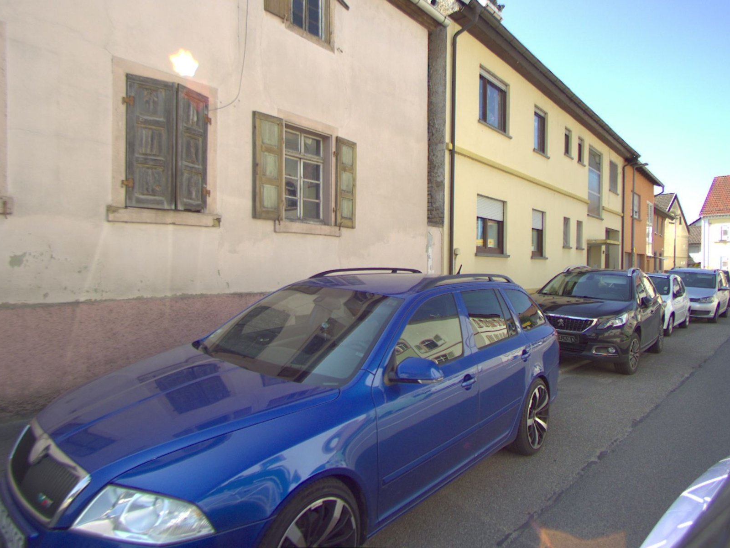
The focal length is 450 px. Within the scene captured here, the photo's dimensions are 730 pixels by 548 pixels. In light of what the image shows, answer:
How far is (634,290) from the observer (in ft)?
25.1

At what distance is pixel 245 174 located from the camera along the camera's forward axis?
585 cm

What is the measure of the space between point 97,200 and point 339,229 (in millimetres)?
3611

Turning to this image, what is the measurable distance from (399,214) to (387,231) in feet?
1.54

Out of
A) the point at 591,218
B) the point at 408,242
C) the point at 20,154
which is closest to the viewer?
the point at 20,154

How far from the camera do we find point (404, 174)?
8.64 meters

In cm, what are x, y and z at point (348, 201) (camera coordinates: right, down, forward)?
(-27, -114, 739)

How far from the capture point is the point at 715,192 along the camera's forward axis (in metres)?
52.0

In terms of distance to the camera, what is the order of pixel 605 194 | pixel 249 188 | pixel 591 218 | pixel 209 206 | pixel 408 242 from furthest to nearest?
pixel 605 194
pixel 591 218
pixel 408 242
pixel 249 188
pixel 209 206

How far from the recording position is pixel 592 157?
61.7ft

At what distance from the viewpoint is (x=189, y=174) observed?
5130mm

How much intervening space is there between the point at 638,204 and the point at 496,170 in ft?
59.2

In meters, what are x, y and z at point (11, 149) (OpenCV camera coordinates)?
(-3.24, -1.09, 3.91)

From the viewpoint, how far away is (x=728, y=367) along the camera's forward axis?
24.8 feet

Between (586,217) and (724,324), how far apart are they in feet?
17.5

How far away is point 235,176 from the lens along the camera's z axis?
226 inches

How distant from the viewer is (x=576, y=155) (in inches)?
648

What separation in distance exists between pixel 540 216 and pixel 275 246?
411 inches

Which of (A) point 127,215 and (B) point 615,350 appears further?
(B) point 615,350

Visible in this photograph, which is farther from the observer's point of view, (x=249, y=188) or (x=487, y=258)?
(x=487, y=258)

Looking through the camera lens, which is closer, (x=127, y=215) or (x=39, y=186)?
(x=39, y=186)

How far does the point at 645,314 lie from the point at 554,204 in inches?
316

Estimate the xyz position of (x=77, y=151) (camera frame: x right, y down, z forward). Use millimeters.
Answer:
(-2859, -1169, 4308)
